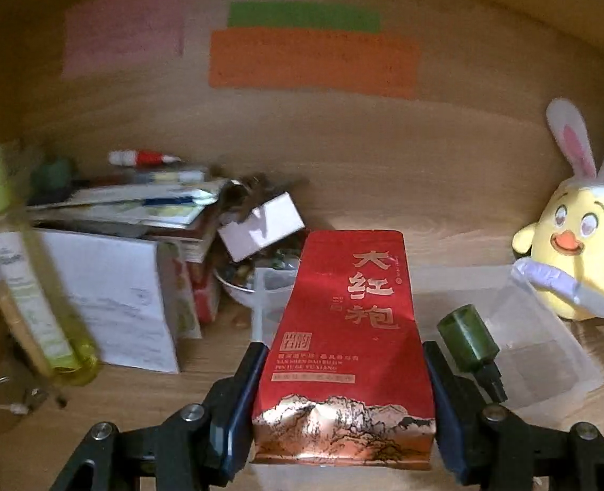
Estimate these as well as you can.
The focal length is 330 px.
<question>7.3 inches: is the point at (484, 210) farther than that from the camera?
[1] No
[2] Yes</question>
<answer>2</answer>
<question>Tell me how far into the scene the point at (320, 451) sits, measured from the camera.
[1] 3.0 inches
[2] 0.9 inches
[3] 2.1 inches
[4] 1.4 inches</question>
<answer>1</answer>
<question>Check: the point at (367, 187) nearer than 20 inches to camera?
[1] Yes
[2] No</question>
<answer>1</answer>
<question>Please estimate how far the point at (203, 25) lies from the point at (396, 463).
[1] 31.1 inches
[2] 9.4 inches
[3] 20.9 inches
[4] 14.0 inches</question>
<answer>4</answer>
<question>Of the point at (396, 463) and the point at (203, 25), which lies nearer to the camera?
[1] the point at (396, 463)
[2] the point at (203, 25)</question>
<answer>1</answer>
